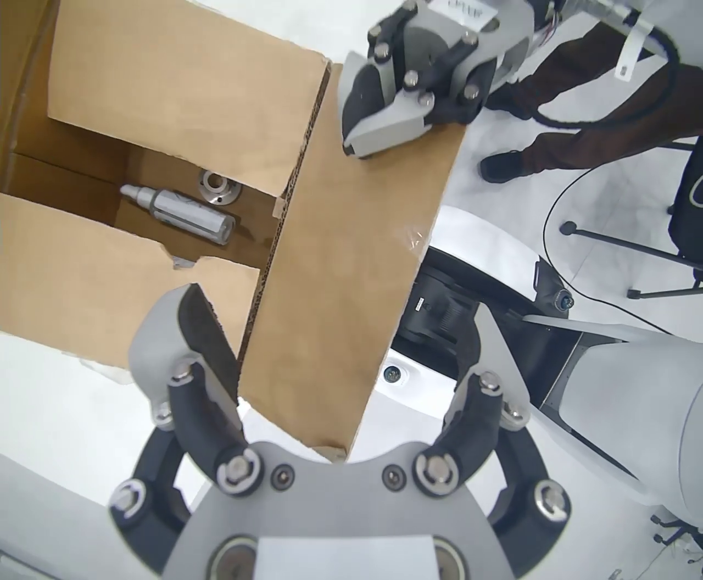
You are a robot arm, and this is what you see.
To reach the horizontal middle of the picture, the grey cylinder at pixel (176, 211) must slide right.
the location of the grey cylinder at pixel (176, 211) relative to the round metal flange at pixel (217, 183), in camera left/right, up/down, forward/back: 0.03 m left, 0.05 m down and 0.04 m back
